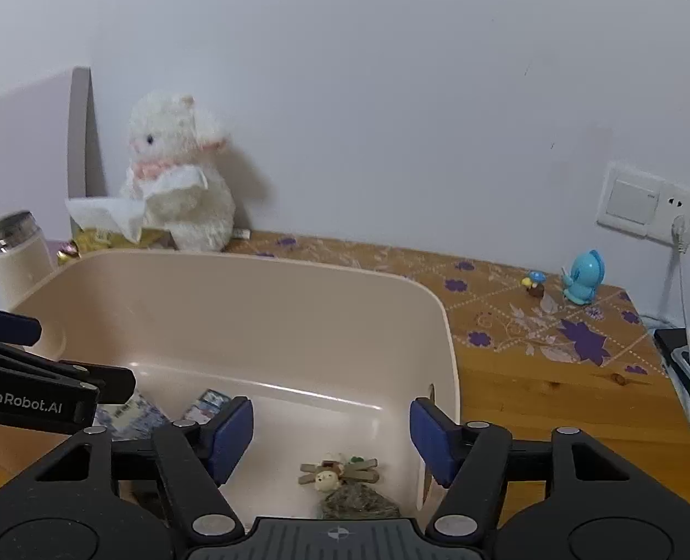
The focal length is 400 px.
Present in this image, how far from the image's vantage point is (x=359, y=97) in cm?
48.4

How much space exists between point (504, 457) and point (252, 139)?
0.54 metres

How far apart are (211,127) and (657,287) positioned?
0.67m

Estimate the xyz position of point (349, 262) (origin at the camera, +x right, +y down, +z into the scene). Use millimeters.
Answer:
(6, -22, 530)

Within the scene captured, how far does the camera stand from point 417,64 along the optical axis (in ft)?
1.47

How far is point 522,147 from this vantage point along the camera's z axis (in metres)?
0.47

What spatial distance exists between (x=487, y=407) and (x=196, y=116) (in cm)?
45.7

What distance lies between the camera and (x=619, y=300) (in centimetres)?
47.8

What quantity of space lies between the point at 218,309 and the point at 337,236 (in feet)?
1.01

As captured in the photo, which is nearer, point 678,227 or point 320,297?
point 320,297

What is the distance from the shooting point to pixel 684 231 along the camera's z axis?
1.406ft

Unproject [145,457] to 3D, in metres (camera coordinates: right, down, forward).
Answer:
(-0.044, 0.039, 0.078)

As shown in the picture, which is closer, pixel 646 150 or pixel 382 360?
pixel 382 360

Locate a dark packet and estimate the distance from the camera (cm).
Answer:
(360, 503), 22.9 cm

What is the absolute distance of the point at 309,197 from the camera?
56.9 cm

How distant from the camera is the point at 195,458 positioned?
0.07 meters

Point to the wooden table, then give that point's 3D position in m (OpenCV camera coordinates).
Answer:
[549,393], at (0.191, 0.102, 0.338)

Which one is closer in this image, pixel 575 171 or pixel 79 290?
pixel 79 290

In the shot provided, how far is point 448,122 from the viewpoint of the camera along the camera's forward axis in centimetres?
47.6
